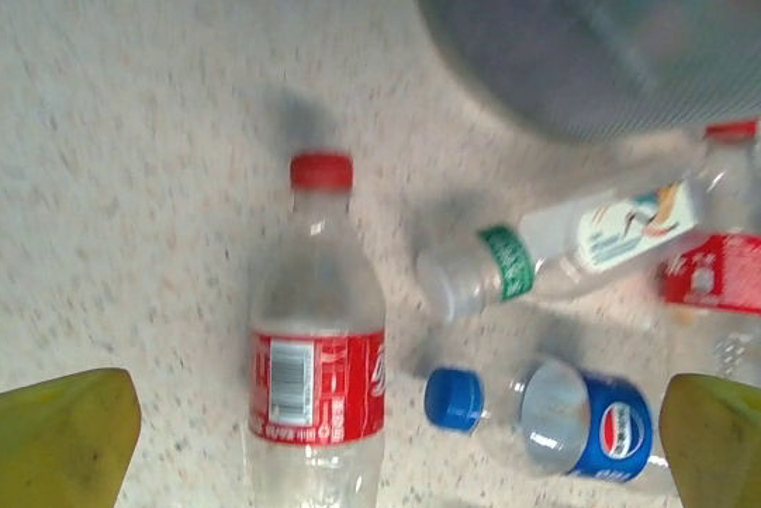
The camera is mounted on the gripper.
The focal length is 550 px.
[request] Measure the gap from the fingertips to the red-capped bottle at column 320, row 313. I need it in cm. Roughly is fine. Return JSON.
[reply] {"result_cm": 14}
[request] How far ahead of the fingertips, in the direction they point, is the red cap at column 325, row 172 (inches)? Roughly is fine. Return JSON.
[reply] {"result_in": 6}
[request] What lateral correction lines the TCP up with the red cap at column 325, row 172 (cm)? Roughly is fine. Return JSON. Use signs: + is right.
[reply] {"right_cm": -3}
